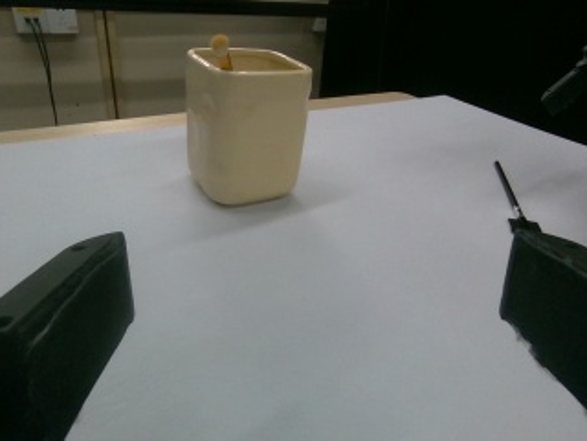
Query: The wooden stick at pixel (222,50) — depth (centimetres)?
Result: 25.5 centimetres
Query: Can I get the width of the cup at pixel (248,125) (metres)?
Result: 0.099 metres
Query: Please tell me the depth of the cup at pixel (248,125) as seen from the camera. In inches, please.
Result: 11.5 inches
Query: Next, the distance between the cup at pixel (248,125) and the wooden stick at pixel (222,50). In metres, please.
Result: 0.056 metres
